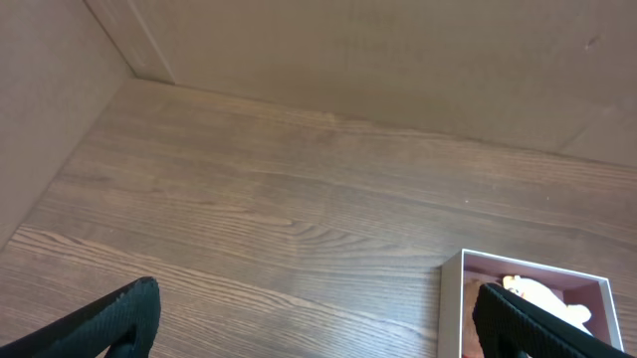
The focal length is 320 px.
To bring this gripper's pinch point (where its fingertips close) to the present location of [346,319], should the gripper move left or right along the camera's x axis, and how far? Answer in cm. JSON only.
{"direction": "right", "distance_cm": 4.1}

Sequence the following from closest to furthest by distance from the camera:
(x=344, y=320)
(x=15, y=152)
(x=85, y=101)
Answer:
(x=344, y=320)
(x=15, y=152)
(x=85, y=101)

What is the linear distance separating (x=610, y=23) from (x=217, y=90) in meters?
0.673

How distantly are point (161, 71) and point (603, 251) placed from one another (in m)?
0.919

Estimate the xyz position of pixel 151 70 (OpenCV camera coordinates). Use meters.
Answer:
(-0.373, -0.243, 0.709)

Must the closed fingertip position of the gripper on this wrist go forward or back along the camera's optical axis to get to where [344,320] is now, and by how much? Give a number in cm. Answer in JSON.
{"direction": "forward", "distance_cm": 39.7}

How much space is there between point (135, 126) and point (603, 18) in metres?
0.797

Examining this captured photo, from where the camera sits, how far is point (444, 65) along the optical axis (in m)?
0.518

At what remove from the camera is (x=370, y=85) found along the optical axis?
595 millimetres

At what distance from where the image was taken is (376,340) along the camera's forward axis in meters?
0.480

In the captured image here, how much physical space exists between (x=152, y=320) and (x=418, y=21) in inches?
19.57

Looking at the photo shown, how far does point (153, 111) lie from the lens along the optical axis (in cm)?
69.6

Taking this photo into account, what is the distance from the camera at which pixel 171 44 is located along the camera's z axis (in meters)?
0.626

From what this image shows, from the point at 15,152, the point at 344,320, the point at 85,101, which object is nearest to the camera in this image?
the point at 344,320

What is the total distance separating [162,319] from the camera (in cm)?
49.3

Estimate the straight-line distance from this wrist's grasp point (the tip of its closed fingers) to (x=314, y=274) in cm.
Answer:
44.8

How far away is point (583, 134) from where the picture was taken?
0.574m

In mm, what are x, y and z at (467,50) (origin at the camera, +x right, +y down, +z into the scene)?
(221, -197, 485)

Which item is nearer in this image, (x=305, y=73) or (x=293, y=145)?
(x=305, y=73)

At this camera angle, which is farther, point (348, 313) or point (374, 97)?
point (374, 97)

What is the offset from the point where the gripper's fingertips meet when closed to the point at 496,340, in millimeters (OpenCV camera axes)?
(47, 9, -10)

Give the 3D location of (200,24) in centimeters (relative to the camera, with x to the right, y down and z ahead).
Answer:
(-21.1, -27.4, 56.4)

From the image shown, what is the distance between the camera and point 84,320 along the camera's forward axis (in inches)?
2.62

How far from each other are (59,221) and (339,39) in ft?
1.922

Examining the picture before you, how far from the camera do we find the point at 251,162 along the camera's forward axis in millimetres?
633

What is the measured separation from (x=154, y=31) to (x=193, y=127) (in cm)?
19.1
